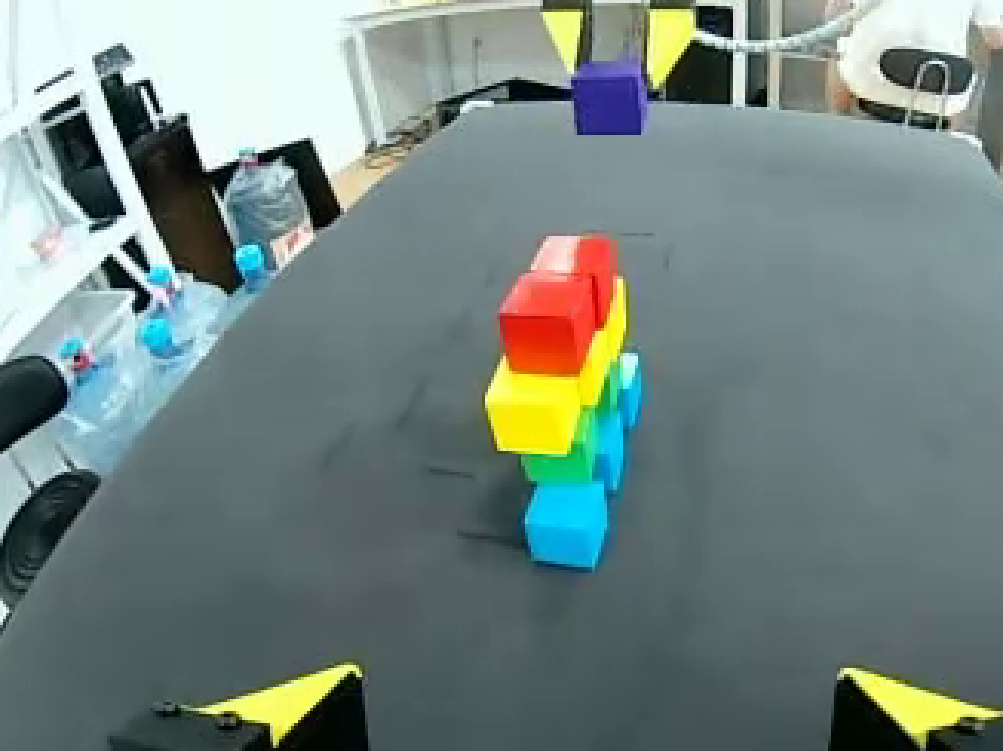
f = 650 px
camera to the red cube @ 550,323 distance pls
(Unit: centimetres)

approx. 24.1 centimetres

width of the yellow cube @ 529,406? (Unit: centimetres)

approx. 3.7 centimetres

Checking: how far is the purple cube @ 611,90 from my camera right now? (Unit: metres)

approx. 0.253 metres

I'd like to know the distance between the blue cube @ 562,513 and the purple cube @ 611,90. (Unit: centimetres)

approx. 19.0 centimetres

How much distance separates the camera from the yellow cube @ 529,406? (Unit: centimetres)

approx. 25.1 centimetres

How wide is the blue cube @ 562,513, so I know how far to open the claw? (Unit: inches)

approx. 1.5 inches

